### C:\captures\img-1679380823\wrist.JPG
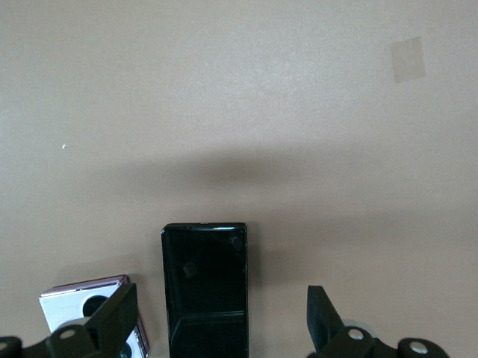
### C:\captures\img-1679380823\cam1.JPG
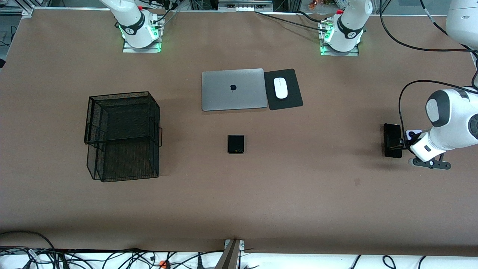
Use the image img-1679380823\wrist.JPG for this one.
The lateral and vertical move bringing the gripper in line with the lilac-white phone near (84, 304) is 12.3cm left and 4.9cm down.
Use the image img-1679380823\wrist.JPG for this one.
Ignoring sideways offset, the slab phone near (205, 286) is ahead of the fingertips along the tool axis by 7.7cm.
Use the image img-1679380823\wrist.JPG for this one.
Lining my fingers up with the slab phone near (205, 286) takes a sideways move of 2.0cm left.
